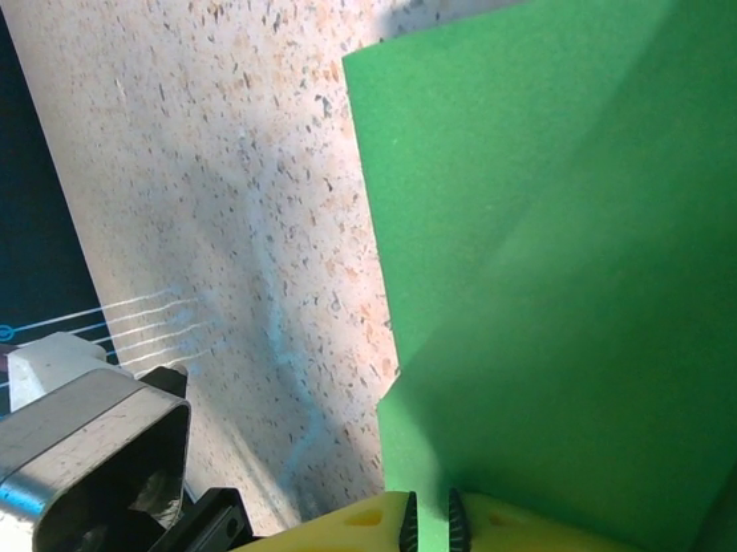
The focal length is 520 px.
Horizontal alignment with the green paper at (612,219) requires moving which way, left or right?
Confirmed: right.

